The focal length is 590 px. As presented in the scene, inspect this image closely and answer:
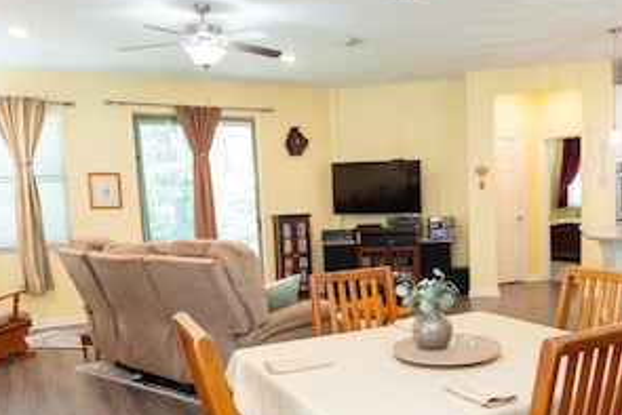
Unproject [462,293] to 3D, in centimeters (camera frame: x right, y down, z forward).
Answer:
(194, 110, 720)

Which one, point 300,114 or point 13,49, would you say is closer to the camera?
point 13,49

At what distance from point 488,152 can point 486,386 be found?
580 cm

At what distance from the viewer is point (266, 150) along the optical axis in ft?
26.2

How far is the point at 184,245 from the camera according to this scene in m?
4.06

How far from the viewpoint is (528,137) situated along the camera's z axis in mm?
8211

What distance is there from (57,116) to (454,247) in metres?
4.82

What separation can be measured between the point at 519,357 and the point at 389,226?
5.71m

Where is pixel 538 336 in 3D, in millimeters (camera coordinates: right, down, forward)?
(877, 494, 2130)

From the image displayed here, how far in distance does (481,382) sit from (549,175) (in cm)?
720

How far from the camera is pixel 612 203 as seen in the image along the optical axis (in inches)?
254

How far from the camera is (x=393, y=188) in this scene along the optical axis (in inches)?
307

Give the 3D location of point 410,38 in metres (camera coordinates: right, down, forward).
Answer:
(0.98, -1.58, 5.67)

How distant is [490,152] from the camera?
7.07 metres

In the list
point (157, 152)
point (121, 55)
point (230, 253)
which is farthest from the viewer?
point (157, 152)

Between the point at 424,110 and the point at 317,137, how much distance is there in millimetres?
1502

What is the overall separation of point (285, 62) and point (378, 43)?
124 centimetres

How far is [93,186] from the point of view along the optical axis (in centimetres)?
717

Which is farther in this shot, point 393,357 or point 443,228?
point 443,228

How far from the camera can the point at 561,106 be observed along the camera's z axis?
7.91 meters

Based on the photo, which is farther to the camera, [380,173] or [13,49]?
[380,173]

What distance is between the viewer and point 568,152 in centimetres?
911

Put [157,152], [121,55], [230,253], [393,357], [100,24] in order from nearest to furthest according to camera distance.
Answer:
[393,357] → [230,253] → [100,24] → [121,55] → [157,152]
